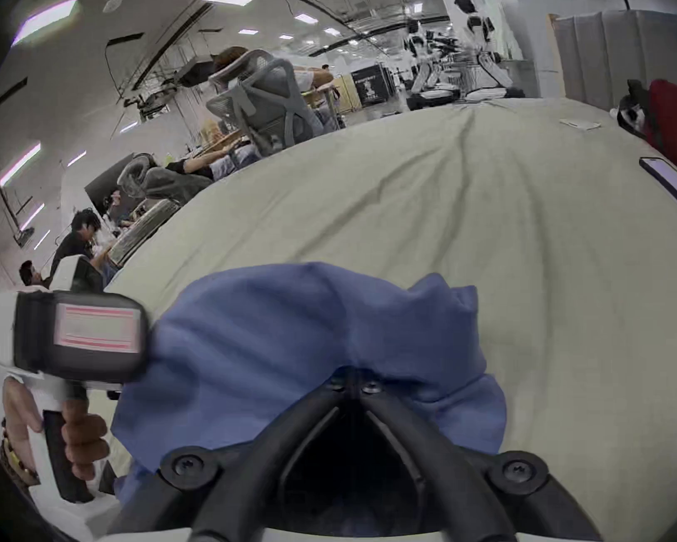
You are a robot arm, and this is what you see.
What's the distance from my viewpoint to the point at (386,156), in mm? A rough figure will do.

389

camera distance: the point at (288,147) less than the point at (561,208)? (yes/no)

no

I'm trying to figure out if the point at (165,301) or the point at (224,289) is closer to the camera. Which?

point at (224,289)

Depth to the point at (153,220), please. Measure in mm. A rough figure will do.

1678

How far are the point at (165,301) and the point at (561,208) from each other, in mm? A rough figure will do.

513

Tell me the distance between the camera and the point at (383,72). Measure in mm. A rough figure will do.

4787

